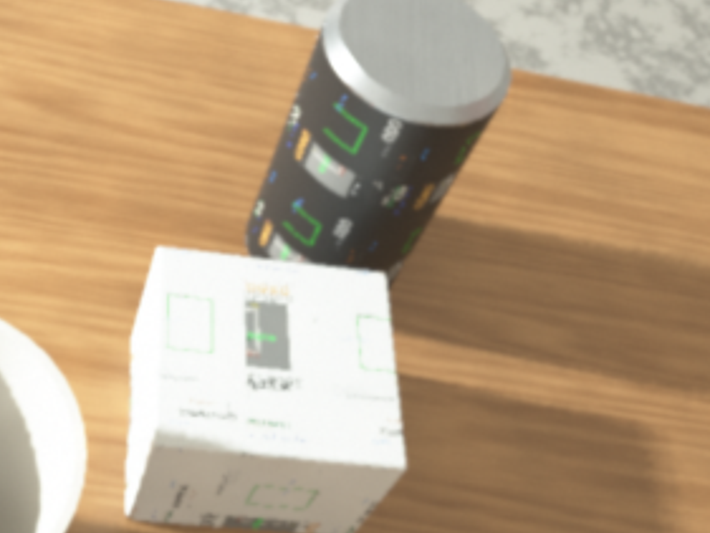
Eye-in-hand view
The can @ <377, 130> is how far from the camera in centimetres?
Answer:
Roughly 37.8 centimeters.
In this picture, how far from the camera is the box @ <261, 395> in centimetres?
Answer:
Roughly 36.2 centimeters.
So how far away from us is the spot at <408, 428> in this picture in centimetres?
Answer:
Roughly 44.5 centimeters.
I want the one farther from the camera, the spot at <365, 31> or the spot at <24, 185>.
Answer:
The spot at <24, 185>.
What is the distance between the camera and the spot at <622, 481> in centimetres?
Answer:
Roughly 46.2 centimeters.
